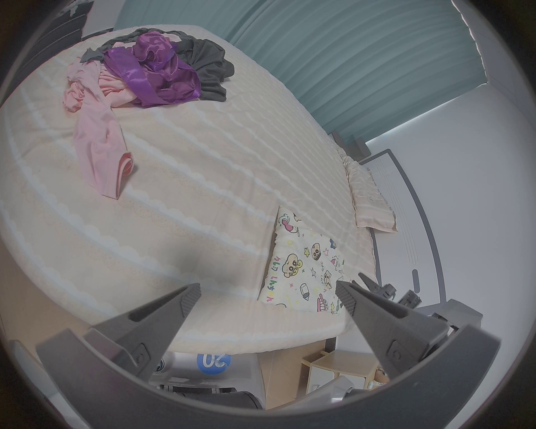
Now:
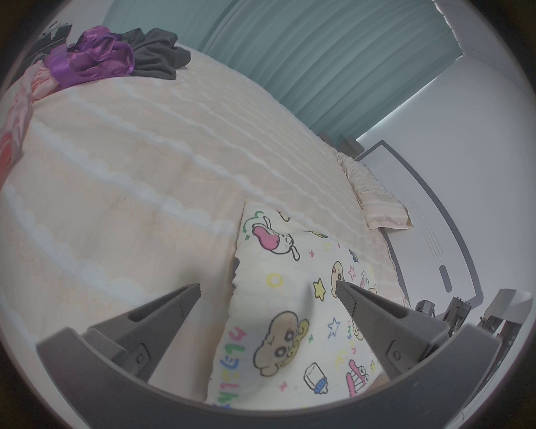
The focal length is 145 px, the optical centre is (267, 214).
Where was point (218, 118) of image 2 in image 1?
[261, 142]
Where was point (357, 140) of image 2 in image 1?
[366, 143]
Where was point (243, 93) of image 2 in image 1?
[272, 103]
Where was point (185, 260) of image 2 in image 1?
[258, 232]
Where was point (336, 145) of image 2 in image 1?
[346, 144]
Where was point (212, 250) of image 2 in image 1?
[266, 229]
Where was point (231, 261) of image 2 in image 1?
[273, 234]
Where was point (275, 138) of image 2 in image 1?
[295, 153]
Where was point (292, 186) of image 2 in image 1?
[302, 194]
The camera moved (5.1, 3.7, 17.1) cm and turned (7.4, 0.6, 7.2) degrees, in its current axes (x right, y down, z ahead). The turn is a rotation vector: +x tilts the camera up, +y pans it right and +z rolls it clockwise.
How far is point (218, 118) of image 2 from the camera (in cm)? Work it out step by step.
In image 1: (261, 142)
Lens distortion: too large to triangulate
Depth by eye ~ 24.4 cm
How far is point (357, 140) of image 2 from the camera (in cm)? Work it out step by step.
In image 1: (366, 143)
Lens distortion: too large to triangulate
Depth by eye ~ 136.7 cm
